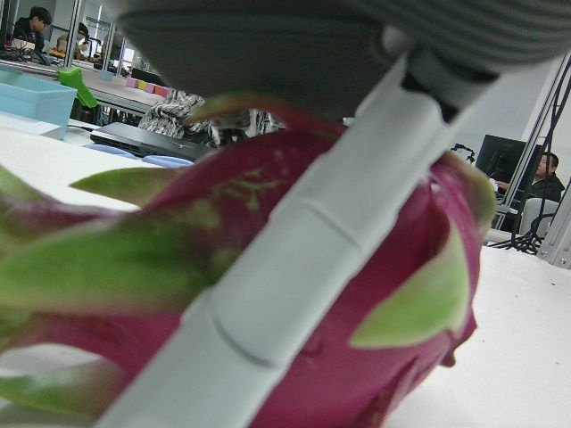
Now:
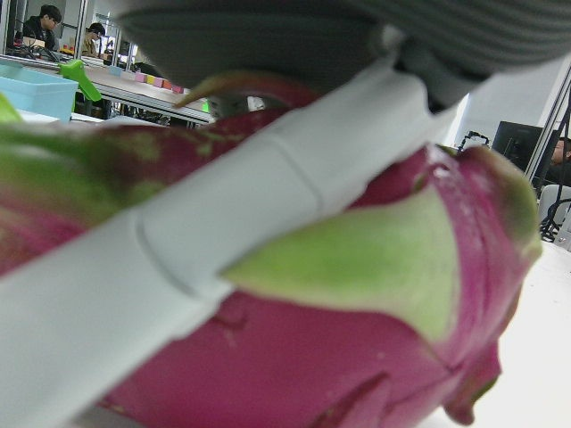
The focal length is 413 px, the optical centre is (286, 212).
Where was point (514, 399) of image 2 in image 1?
[501, 398]
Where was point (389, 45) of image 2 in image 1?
on the gripper
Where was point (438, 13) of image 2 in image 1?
on the gripper
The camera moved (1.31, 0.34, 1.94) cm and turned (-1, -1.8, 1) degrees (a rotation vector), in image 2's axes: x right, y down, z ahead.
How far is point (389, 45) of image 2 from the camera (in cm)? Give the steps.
Match in image 1: it moves with the camera, so can't triangulate
Estimated depth ≈ 7.5 cm
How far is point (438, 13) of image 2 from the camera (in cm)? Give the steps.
Match in image 1: it moves with the camera, so can't triangulate
Estimated depth ≈ 6.1 cm
